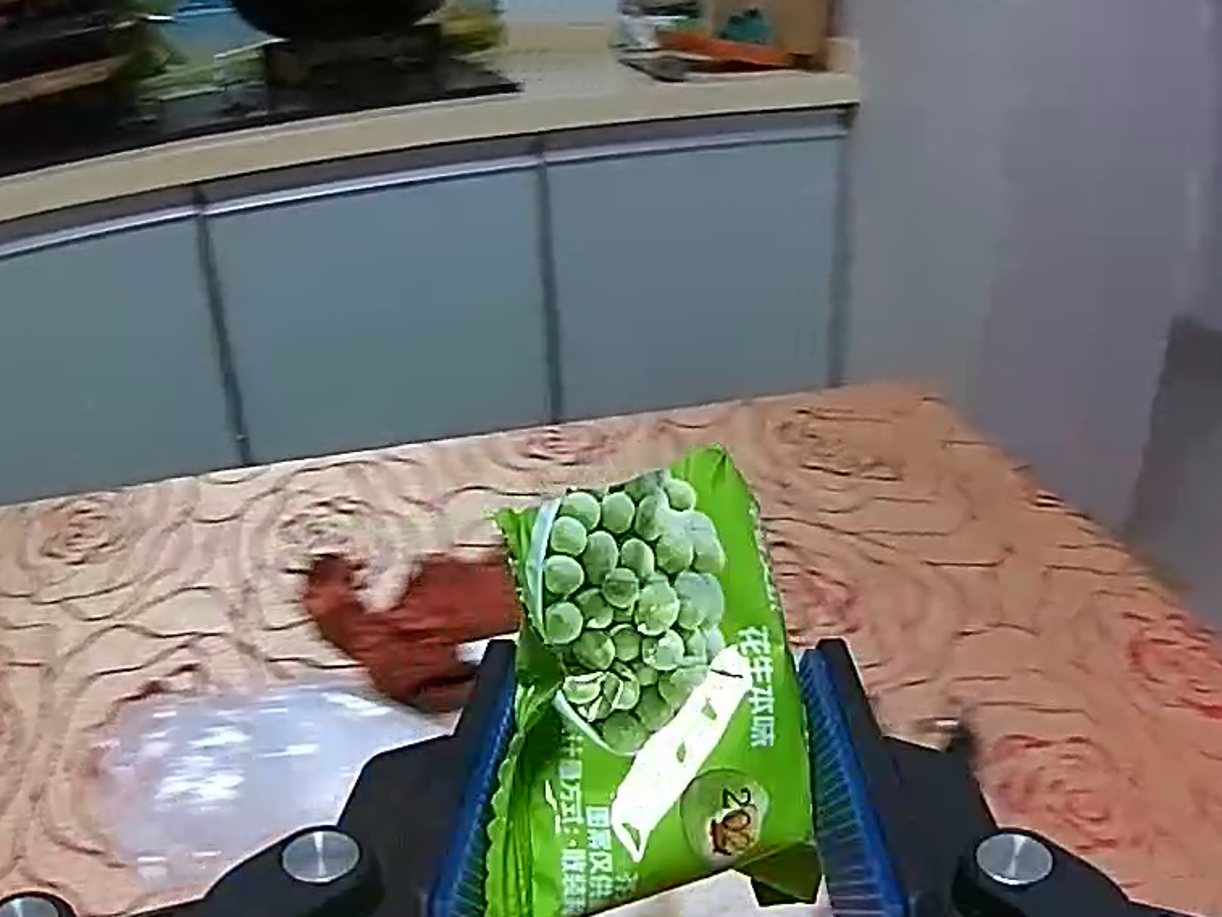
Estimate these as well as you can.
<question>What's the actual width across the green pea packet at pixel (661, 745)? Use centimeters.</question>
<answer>3.1 cm wide.</answer>
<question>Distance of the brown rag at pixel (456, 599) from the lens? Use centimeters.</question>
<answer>Approximately 32.3 cm.</answer>
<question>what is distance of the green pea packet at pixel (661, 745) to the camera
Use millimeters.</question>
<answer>Its depth is about 103 mm.</answer>
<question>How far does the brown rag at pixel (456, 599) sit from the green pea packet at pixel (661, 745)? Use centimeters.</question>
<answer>Roughly 23.1 cm in a straight line.</answer>
